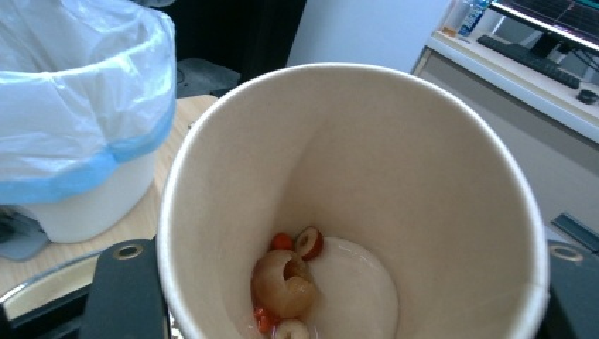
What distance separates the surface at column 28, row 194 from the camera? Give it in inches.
approximately 10.6 in

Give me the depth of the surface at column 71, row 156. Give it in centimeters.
approximately 27.1 cm

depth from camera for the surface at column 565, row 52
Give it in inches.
approximately 57.3 in

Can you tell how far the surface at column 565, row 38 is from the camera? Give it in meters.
approximately 1.348 m

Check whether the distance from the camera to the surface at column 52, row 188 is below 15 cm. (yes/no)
no

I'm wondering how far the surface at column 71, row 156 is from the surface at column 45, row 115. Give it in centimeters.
approximately 4.4 cm

